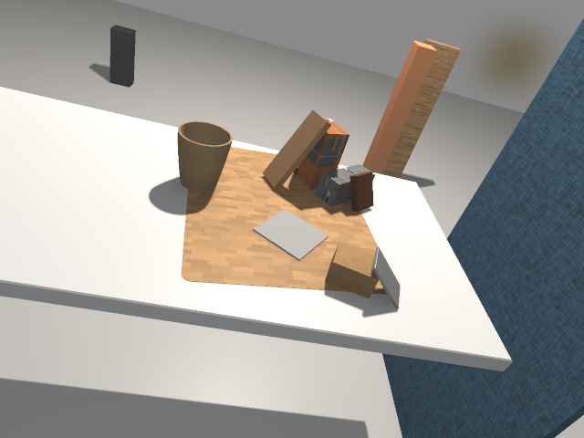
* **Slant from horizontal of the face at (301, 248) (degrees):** 0
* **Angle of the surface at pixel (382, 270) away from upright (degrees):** 46
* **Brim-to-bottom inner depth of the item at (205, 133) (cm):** 10.1
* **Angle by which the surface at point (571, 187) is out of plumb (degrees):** 0
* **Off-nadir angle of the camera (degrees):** 56
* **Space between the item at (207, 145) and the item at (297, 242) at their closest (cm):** 12.2
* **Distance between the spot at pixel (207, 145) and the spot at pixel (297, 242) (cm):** 22.2
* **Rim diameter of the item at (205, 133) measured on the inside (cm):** 8.8
